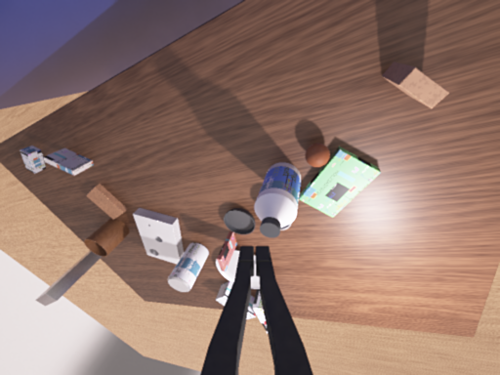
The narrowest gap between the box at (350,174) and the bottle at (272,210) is 1.4 cm.
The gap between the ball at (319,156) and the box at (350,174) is 0.6 cm.
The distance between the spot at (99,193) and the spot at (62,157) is 12.2 cm.
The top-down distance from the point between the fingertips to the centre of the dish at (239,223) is 24.9 cm.
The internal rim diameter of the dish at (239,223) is 7.6 cm.
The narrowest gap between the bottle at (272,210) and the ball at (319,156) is 3.1 cm.
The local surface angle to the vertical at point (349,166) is 90°.
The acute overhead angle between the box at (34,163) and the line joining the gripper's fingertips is 64°.
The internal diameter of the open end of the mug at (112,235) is 7.4 cm.
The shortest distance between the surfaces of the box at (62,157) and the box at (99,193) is 6.2 cm.
